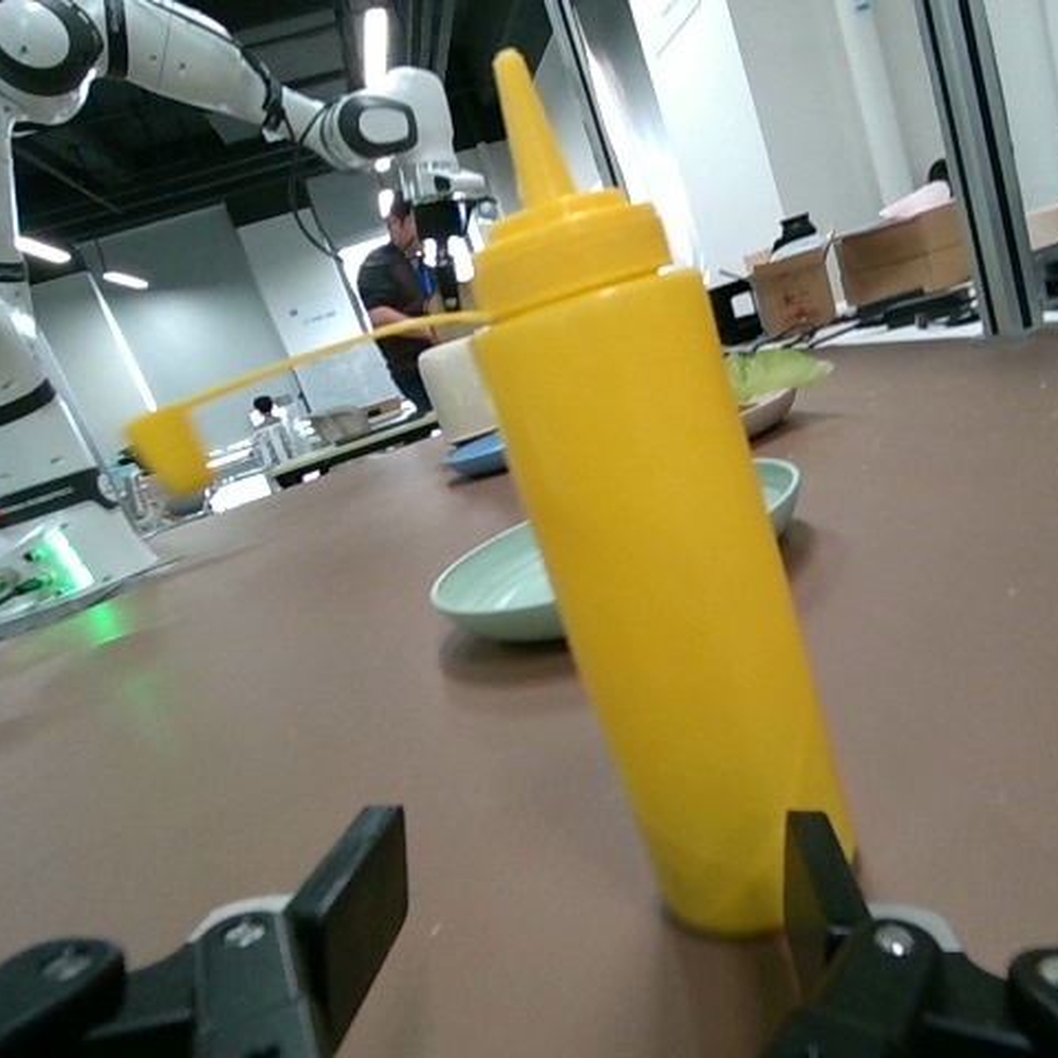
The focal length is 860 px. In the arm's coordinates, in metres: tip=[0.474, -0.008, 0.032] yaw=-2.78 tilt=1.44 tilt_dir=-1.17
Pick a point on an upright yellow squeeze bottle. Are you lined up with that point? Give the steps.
Upright yellow squeeze bottle: pixel (651, 596)
Spot straight below the gripper: (660, 994)
Error right in the picture ≈ 0.024 m
Error up in the picture ≈ 0.008 m
Picture right, in the arm's axes = (cos(yaw), sin(yaw)) = (cos(-2.78), sin(-2.78)) = (-0.935, -0.354)
Picture up, in the arm's axes = (-sin(yaw), cos(yaw)) = (0.354, -0.935)
Move = error right · picture right + error up · picture up = 0.024 · (-0.935, -0.354) + 0.008 · (0.354, -0.935) = (-0.020, -0.016) m
Goal = tip + move = (0.474, -0.008) + (-0.020, -0.016) = (0.454, -0.024) m
Length of the move = √((-0.020)² + (-0.016)²) = 0.026 m
Lined up (within 0.02 m)? 0.026 ≥ 0.02, so no
